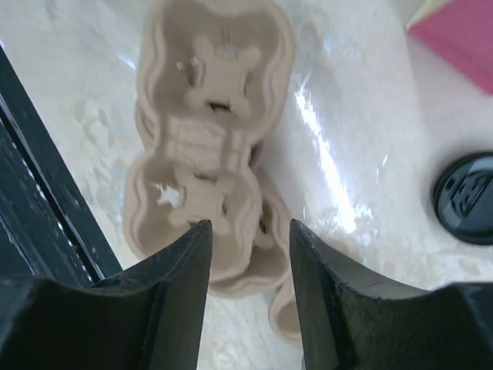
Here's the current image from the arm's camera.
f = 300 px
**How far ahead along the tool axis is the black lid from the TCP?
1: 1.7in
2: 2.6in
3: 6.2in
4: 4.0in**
4

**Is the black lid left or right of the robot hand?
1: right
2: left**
1

